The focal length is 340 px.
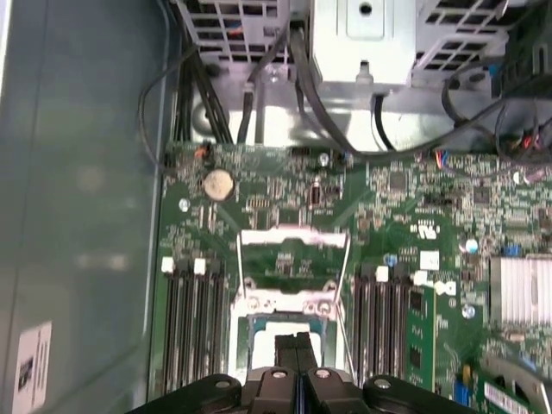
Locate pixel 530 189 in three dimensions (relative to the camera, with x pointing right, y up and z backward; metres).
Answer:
(0.178, 0.015, -0.234)

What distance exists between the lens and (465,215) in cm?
23.3

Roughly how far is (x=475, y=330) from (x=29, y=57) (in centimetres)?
27.7

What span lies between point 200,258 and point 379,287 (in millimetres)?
121

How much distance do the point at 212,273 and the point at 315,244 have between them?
7.1 centimetres

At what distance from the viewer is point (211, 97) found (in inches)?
9.82

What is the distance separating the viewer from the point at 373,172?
0.776ft

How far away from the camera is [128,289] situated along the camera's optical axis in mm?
196

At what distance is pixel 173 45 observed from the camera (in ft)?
0.801

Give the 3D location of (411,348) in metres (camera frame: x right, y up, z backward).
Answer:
(0.086, -0.087, -0.213)

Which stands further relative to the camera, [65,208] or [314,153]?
[314,153]

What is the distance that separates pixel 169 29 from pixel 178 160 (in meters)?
0.093

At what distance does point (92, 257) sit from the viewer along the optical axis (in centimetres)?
15.6

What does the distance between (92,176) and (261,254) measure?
4.60 inches

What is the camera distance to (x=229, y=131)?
9.96 inches

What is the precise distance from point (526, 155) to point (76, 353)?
11.24 inches

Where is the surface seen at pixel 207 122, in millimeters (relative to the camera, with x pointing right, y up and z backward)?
(-50, 66, -256)

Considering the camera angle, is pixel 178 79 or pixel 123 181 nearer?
pixel 123 181

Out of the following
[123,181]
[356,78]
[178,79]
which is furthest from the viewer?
[178,79]

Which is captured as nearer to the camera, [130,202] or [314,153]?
[130,202]

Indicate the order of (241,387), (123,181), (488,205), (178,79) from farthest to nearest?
(178,79), (488,205), (123,181), (241,387)

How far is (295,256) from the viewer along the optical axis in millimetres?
232

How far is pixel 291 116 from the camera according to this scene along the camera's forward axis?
25.5cm
